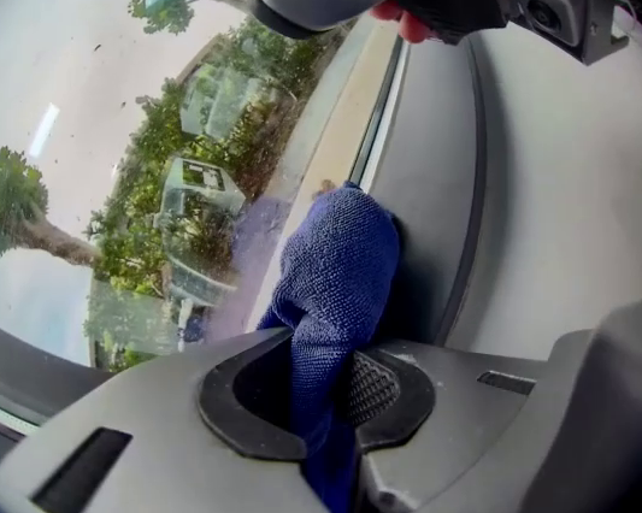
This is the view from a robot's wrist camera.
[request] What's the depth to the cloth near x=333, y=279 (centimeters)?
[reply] 7.7 cm.
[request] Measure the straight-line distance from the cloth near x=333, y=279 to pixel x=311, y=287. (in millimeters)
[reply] 10 mm.
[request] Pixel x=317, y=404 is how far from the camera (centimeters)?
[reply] 8.5 cm.
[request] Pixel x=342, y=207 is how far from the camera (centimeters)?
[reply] 7.9 cm.
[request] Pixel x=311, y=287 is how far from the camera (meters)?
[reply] 0.079 m.
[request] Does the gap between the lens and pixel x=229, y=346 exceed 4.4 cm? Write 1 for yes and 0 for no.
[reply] 1
